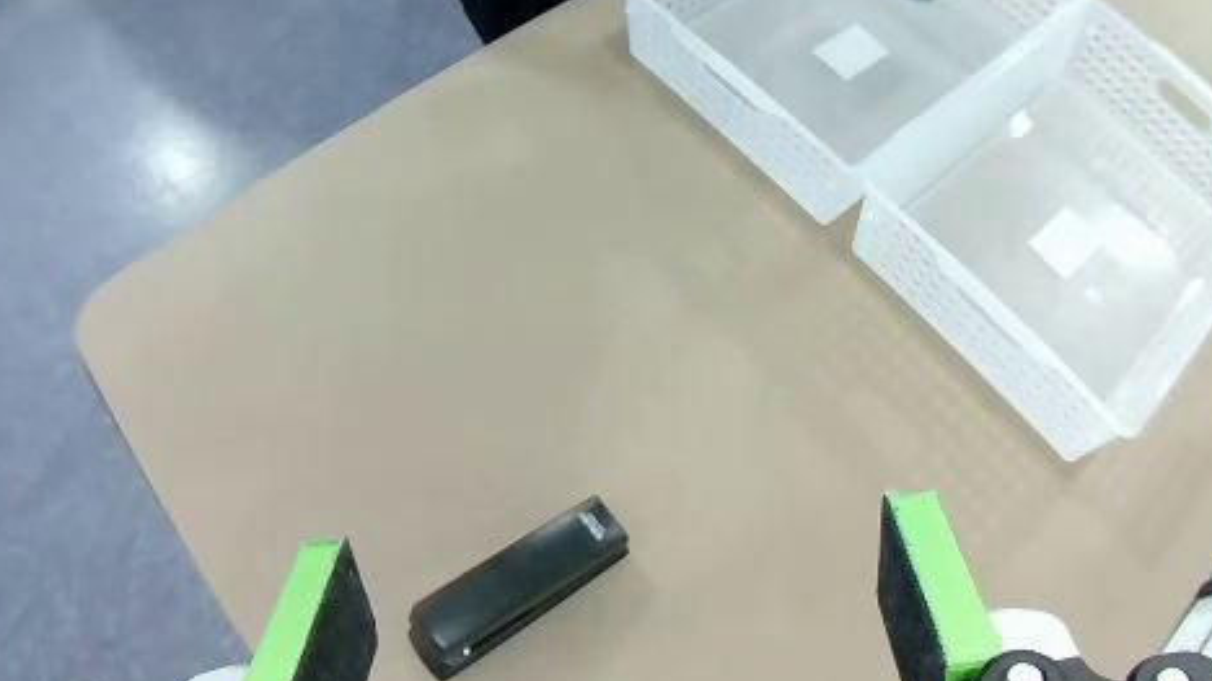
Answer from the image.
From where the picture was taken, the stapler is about 0.43 meters away.
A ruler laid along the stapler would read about 0.12 meters.
